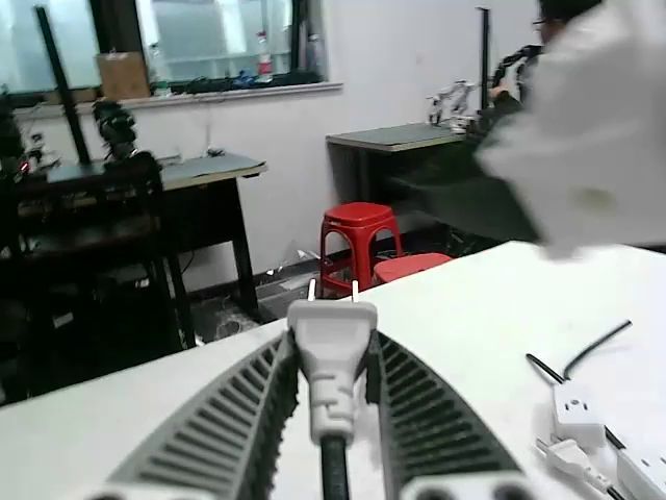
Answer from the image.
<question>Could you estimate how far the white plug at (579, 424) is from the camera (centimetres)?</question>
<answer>32.6 cm or so.</answer>
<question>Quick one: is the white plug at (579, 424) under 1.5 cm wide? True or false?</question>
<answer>False</answer>
